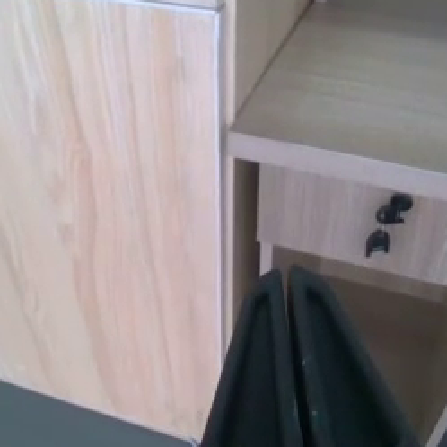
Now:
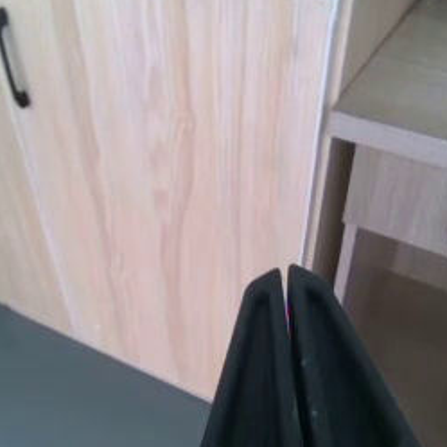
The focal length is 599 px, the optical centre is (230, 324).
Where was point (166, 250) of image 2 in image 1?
[80, 284]
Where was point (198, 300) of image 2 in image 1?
[122, 331]
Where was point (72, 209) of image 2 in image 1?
out of view
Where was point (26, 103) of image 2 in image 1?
out of view
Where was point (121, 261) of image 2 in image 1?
[35, 299]
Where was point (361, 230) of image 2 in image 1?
[277, 248]
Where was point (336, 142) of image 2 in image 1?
[239, 163]
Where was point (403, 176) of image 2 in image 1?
[310, 192]
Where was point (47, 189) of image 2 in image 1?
out of view
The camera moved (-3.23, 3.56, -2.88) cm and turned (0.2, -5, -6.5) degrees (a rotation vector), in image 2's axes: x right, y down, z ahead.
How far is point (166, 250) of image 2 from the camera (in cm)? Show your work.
Same point in image 1: (80, 284)
Lens distortion: small
With the camera's turn undone = (80, 284) rotated by (-0.2, 5, 6.5) degrees = (140, 273)
Shift in x = 140 - 166 = -26 px
Pixels from centre = 140 - 230 = -90 px
Depth = (focal length * move right - pixels from centre * move ahead) / shift = (599 * (-3.23) - (-90) * (-2.88)) / (-26) = (-1934.77 - 259.2) / (-26) = -2193.97 / (-26) = 84.4 cm
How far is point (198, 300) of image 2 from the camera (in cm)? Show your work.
Same point in image 1: (122, 331)
Lens distortion: small
With the camera's turn undone = (122, 331) rotated by (-0.2, 5, 6.5) degrees = (175, 324)
Shift in y = 324 - 300 = 24 px
Pixels from centre = 324 - 324 = 0 px
Depth = (focal length * move down - pixels from centre * move ahead) / shift = (599 * 3.56 - 0 * (-2.88)) / 24 = (2132.44 - 0) / 24 = 2132.44 / 24 = 88.9 cm
